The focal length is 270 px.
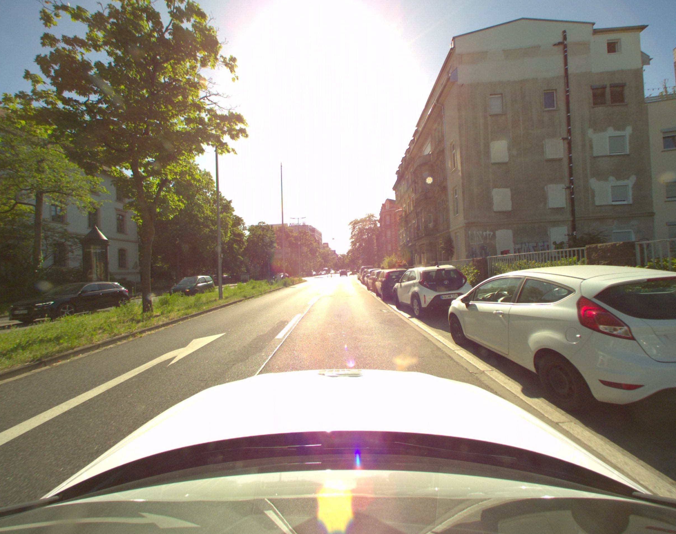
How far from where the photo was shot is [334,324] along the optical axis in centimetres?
758

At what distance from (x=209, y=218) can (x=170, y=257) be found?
25.2 ft

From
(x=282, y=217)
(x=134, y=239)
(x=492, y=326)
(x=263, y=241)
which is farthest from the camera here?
(x=263, y=241)

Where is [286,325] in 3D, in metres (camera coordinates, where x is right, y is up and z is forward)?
(-1.43, -1.60, 7.50)

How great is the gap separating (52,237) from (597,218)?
4161 cm

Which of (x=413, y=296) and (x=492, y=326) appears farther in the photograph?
(x=413, y=296)

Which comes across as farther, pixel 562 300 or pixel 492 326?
pixel 492 326

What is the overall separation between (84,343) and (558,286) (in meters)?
8.08

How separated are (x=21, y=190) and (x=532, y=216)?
3110cm

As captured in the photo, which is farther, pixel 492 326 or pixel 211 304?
pixel 211 304

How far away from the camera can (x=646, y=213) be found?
19960mm

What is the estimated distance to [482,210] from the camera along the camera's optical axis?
2053 centimetres

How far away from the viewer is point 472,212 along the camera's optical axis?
20.6 meters

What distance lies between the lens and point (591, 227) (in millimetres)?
20138

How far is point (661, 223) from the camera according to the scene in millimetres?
19825

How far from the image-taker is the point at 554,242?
20162mm

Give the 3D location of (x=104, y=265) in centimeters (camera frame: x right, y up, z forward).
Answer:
(-1710, 10, 1962)

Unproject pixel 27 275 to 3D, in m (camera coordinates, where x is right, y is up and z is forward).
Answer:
(-21.53, -0.59, 18.59)

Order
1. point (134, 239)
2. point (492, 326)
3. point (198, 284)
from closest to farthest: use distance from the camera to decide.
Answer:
1. point (492, 326)
2. point (198, 284)
3. point (134, 239)

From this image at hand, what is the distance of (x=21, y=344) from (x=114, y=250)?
3325cm

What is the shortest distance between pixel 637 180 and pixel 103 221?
49356 mm

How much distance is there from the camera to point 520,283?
354 cm

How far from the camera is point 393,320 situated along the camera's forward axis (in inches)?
319
